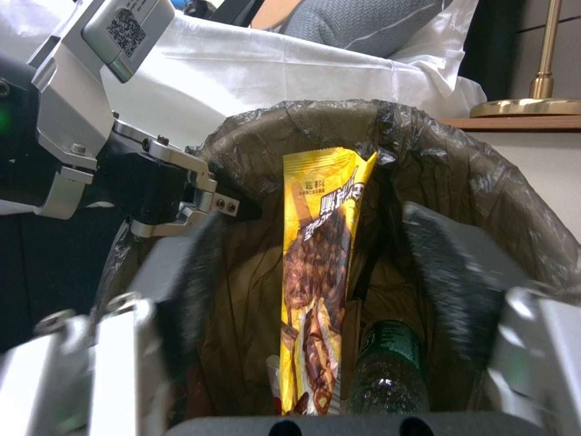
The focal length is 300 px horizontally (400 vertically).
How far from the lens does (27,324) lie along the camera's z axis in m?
0.313

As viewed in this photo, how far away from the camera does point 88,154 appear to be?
144 mm

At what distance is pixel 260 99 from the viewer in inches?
17.28

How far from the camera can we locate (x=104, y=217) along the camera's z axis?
0.337 m

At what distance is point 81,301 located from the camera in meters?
0.335
